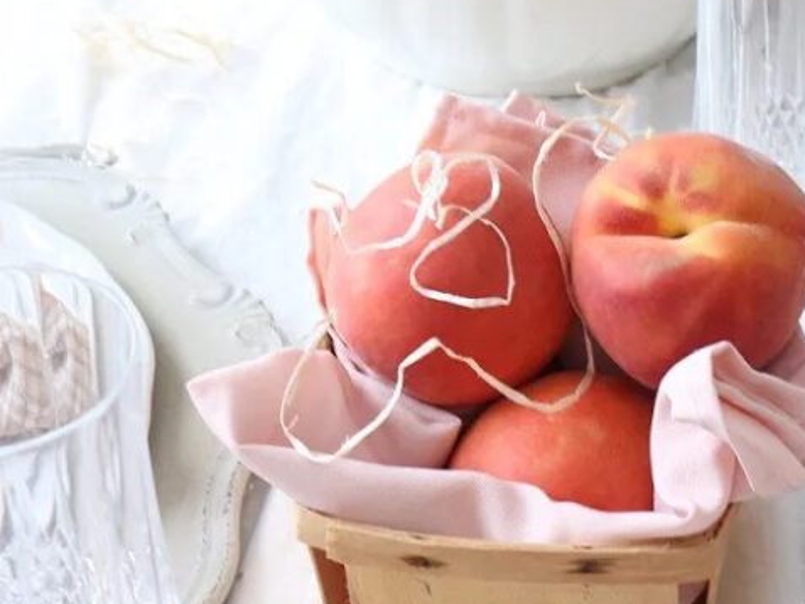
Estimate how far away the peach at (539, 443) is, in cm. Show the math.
Opposite edges: (449, 459), (652, 503)
Real size ≈ 6.5 cm
Size in the image = √((652 - 449)² + (503 - 459)²) = 208 px
Focal length ≈ 1900 px
Depth = focal length × real size / size in the image = 1900 × 6.5 / 208 = 59.4 cm
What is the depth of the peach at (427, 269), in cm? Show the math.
Opposite edges: (386, 177), (497, 399)
Real size ≈ 8.0 cm
Size in the image = √((497 - 386)² + (399 - 177)²) = 248 px
Depth = focal length × real size / size in the image = 1900 × 8.0 / 248 = 61.3 cm
